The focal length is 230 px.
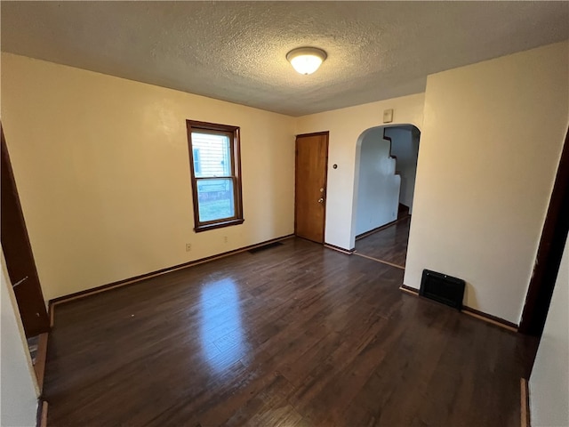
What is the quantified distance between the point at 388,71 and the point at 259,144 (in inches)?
87.9

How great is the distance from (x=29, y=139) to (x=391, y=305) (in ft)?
12.9

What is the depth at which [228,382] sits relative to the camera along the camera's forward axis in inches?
63.4

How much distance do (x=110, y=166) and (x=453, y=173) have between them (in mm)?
3654

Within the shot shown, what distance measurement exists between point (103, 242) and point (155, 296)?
34.1 inches

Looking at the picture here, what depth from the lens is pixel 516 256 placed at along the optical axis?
2.09 metres

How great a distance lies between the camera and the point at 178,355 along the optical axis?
1.84 meters

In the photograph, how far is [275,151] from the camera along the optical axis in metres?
4.23

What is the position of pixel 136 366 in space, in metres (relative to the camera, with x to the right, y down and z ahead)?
(-1.11, 1.14, 1.74)

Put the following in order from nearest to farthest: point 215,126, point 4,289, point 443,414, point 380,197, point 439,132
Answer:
point 4,289, point 443,414, point 439,132, point 215,126, point 380,197

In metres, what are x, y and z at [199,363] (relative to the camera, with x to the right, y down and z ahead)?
(-0.64, 1.14, 1.77)

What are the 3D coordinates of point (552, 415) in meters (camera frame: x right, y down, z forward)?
(1.22, 0.92, 1.06)

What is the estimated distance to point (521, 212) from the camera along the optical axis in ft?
6.61

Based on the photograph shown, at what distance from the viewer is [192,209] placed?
11.0ft

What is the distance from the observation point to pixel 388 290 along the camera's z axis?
282 cm

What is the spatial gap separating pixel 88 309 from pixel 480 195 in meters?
4.05

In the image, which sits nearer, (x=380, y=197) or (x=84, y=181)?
(x=84, y=181)

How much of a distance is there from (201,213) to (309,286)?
6.35 feet

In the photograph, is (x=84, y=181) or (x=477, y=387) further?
(x=84, y=181)

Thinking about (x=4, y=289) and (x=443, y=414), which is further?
(x=443, y=414)

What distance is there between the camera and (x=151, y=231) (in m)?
3.03

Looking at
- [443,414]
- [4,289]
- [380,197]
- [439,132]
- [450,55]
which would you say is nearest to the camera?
[4,289]

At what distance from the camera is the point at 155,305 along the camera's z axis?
8.16ft
